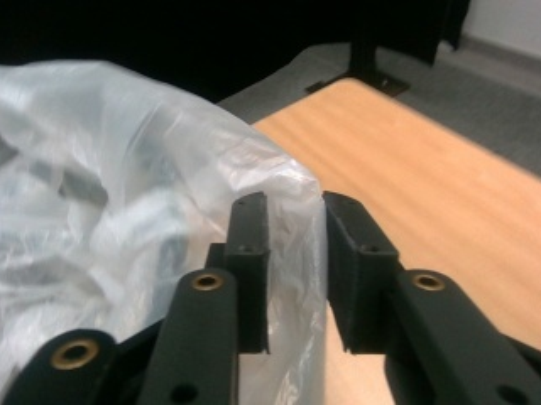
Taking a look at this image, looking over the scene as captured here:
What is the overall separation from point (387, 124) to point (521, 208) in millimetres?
209

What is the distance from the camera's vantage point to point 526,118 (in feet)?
4.637

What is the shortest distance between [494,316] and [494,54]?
1726 mm

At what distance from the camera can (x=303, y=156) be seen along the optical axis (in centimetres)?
52.7

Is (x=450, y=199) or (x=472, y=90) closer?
(x=450, y=199)

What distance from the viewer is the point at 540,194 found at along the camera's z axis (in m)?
0.424

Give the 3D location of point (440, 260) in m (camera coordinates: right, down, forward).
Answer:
(0.178, 0.061, 0.388)

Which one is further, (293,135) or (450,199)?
(293,135)

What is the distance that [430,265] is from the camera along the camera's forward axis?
0.386 meters

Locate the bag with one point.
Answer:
[158, 169]

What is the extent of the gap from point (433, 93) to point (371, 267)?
174.0 centimetres

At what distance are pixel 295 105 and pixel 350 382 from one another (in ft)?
1.424

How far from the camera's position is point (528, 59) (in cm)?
155.7

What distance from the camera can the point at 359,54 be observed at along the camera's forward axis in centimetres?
156.4

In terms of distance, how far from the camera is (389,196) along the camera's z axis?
455mm

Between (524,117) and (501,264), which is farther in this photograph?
(524,117)

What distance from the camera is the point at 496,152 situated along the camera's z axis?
1.323 m

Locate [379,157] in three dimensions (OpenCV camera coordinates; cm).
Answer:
(14.8, -6.1, 50.3)
